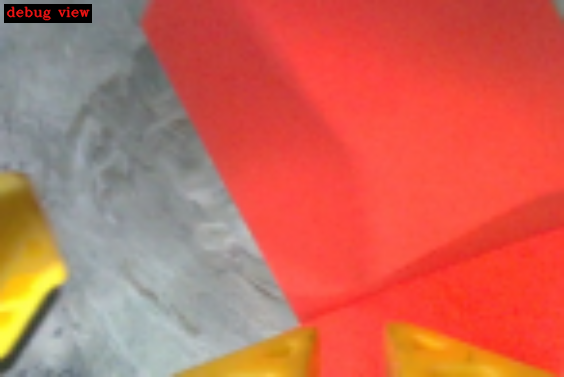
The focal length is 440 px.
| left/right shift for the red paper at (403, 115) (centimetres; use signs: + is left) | -1.2 |
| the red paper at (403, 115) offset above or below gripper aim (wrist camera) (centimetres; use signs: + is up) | 4.2 |
